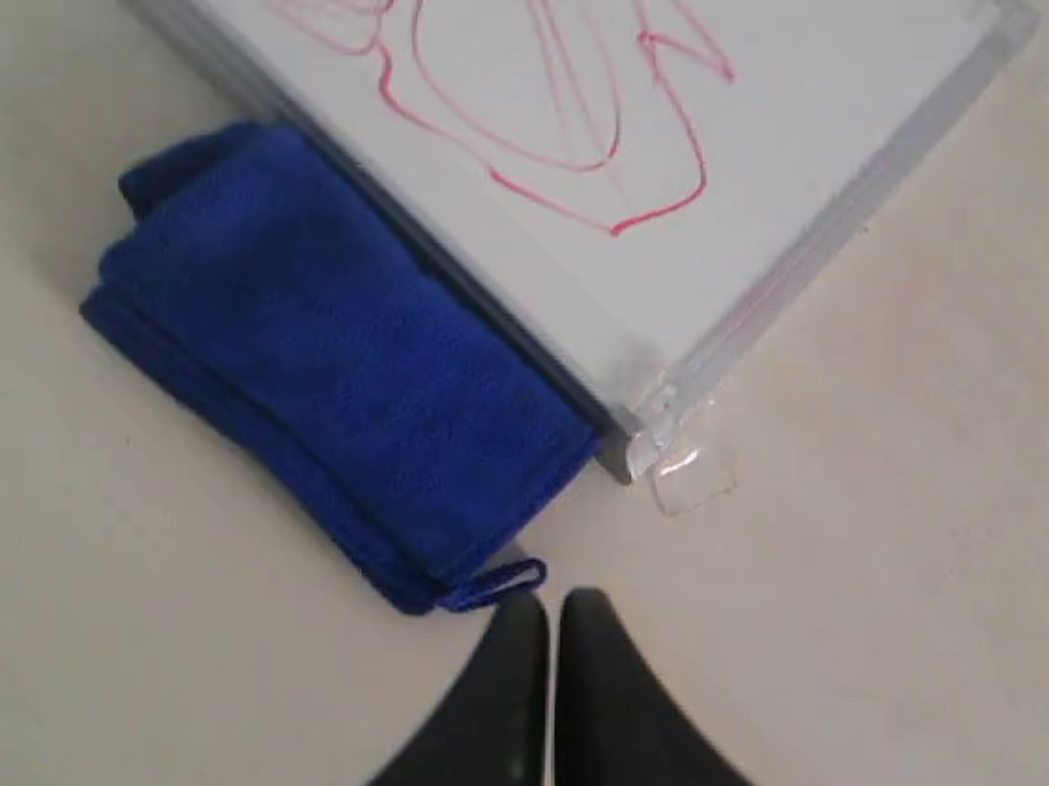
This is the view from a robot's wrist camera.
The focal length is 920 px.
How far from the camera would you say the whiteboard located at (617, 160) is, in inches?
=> 13.8
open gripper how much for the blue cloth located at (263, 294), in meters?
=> 0.077
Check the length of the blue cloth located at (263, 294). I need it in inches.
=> 6.2
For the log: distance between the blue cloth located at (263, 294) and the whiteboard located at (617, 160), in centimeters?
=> 14.6
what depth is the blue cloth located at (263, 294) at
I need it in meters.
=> 0.274
